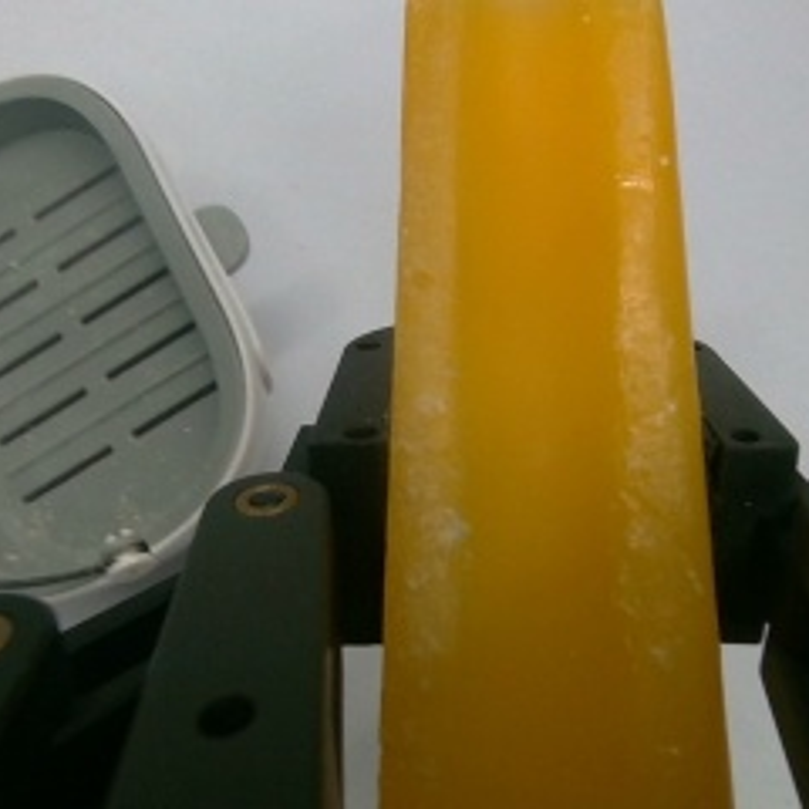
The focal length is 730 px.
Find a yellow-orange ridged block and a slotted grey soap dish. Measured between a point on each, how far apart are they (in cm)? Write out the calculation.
Yellow-orange ridged block: pixel (551, 702), depth ≈ 6.8 cm
Slotted grey soap dish: pixel (11, 335), depth ≈ 18.4 cm
Difference across the image ≈ 13.3 cm
Depth difference = 18.4 − 6.8 = 11.6 cm
Total distance = √(difference across the image² + depth difference²) = √(13.3² + 11.6²) = 17.6 cm
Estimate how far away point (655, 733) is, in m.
0.067
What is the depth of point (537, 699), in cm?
6.8
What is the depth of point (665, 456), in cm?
7.4
